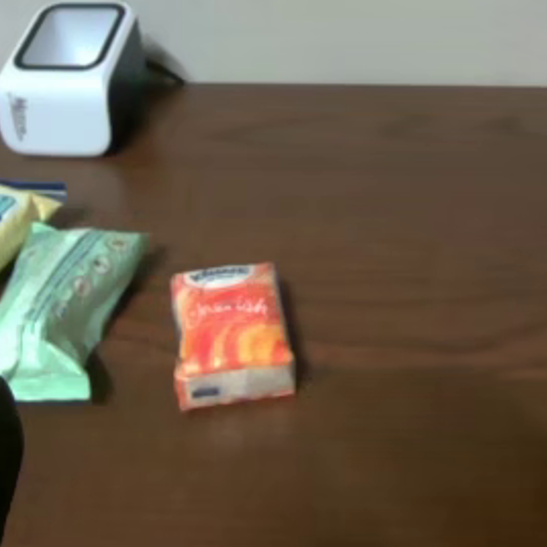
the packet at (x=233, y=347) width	5 cm
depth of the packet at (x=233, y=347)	29 cm
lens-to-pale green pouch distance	29 cm
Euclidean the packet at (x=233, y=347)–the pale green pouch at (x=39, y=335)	9 cm
